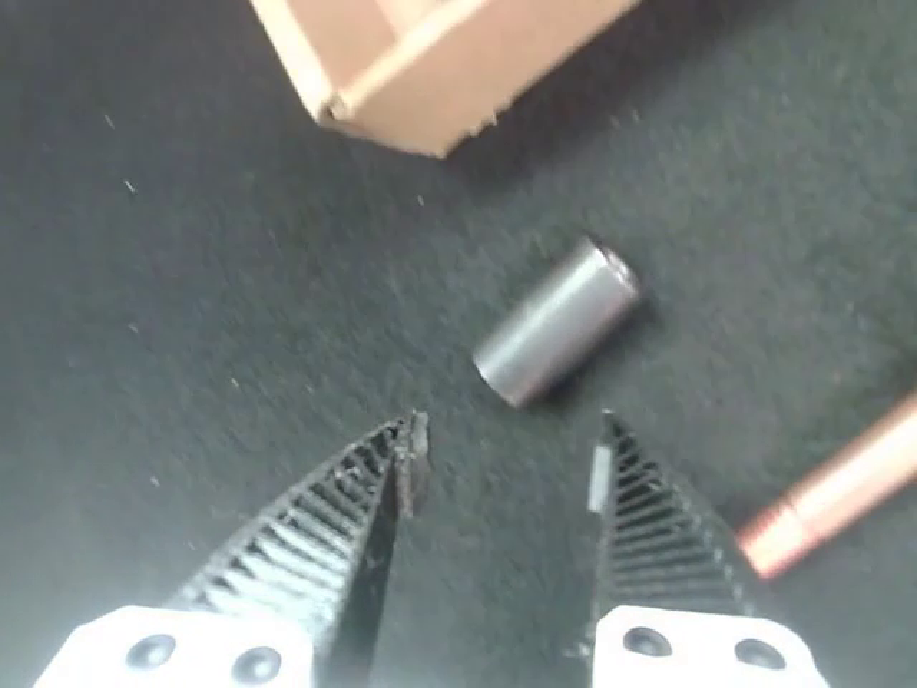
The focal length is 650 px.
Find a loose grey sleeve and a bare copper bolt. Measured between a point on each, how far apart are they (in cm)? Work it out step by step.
Loose grey sleeve: at (556, 341), depth ≈ 14.1 cm
Bare copper bolt: at (833, 495), depth ≈ 12.5 cm
Offset in the image plane ≈ 5.8 cm
Depth offset = 14.1 − 12.5 = 1.6 cm
Straight-line distance = √(offset in the image plane² + depth offset²) = √(5.8² + 1.6²) = 6.0 cm
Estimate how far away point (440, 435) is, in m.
0.179
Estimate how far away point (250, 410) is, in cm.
22.0
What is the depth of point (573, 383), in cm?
15.5
